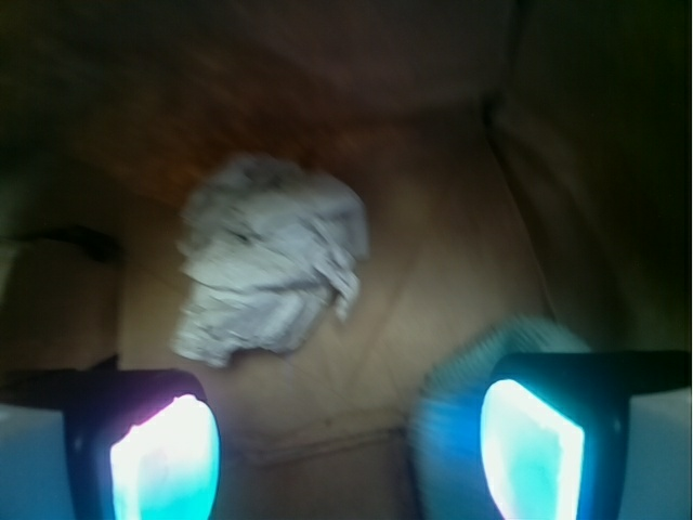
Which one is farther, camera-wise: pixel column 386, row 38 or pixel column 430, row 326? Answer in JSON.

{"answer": "pixel column 430, row 326"}

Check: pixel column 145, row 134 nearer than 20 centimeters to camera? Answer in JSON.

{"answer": true}

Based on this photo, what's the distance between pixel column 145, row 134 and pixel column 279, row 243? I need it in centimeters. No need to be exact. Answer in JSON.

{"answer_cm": 6}

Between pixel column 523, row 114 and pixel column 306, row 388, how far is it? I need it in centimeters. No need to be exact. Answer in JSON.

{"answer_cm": 11}

